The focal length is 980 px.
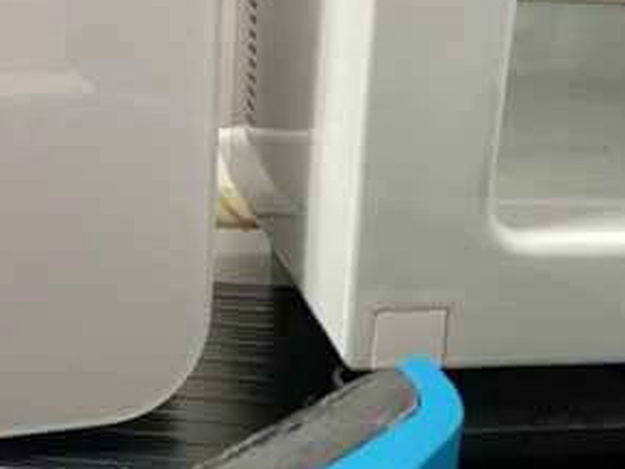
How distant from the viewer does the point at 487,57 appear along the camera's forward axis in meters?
0.227

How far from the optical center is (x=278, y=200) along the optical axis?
30.4cm

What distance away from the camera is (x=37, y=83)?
0.793 feet

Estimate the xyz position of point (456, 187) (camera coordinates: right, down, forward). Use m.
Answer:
(0.035, -0.011, 0.237)

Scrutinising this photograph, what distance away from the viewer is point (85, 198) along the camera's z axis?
0.831ft

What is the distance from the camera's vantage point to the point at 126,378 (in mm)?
276

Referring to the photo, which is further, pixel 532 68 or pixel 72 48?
pixel 532 68

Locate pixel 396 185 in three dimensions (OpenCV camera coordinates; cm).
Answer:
(2.0, -1.2, 23.4)

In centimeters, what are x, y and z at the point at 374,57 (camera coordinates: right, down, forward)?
(1.4, -4.0, 22.3)

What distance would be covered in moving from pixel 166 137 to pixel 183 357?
0.214 ft

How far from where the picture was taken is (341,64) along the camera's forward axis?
0.775 feet

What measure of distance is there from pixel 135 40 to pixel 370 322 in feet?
0.299

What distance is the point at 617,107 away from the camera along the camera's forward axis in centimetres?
46.7

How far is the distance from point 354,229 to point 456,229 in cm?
2.5

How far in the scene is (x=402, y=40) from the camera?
223 millimetres

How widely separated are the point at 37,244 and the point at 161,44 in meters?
0.062

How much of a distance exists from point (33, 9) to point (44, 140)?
0.032 metres

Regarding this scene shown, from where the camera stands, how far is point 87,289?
263mm

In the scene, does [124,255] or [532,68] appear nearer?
[124,255]

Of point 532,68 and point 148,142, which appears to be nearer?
point 148,142
